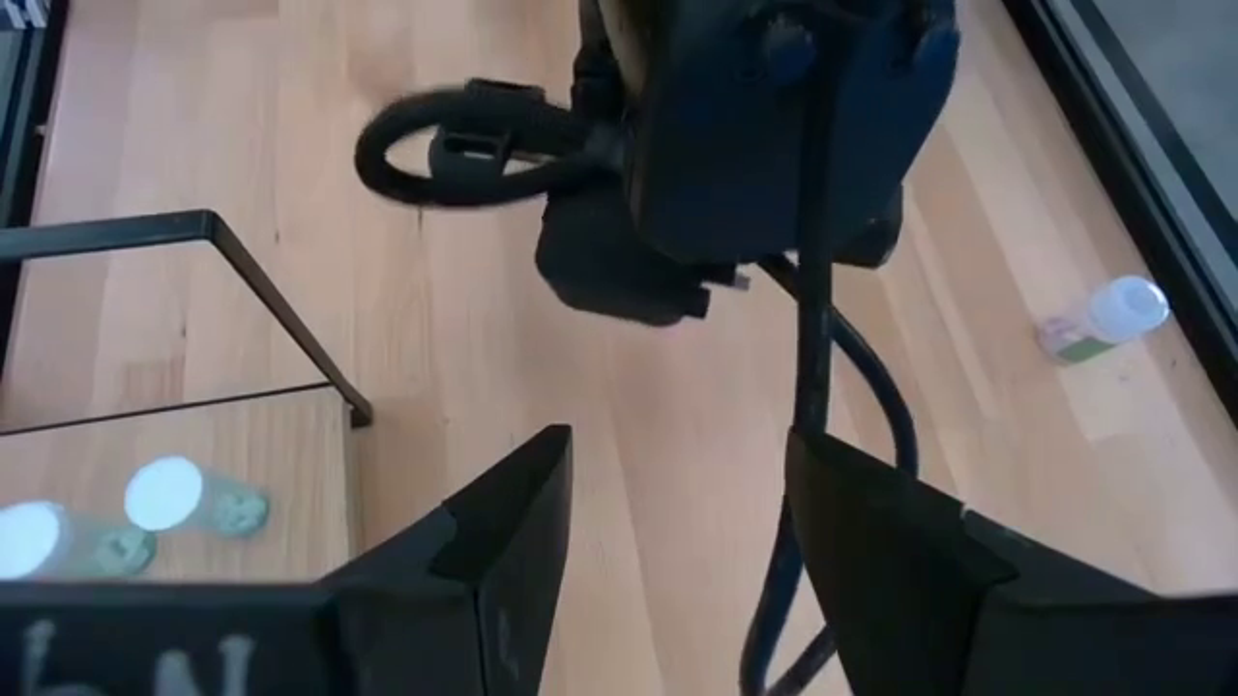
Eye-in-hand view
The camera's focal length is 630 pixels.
Is the bottle @ column 1124, row 310 small enough across to fit a 2 inches opening?
=> yep
How far is the bottle @ column 1124, row 310 to the white cap @ column 165, row 486 in inches? Just the number.
=> 18.6
How far does the bottle @ column 1124, row 310 lie from the point of view of this shot in inches? Just the number.
=> 13.7
